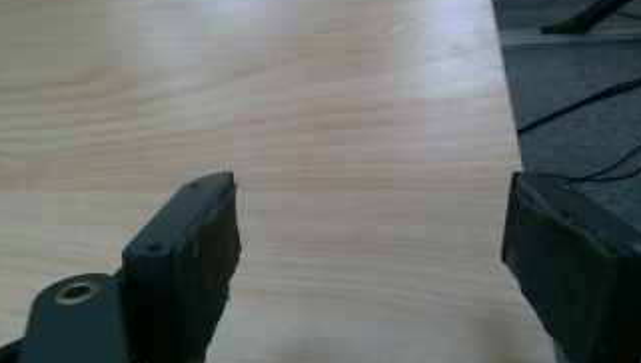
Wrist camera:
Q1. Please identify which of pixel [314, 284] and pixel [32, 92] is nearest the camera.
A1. pixel [314, 284]

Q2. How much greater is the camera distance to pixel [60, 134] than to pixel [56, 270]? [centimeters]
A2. 5.2 cm

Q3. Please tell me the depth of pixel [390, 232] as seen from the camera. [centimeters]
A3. 14.0 cm

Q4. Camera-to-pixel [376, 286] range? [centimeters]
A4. 12.9 cm

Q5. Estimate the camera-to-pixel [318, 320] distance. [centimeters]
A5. 12.5 cm

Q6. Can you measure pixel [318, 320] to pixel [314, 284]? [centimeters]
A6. 1.2 cm

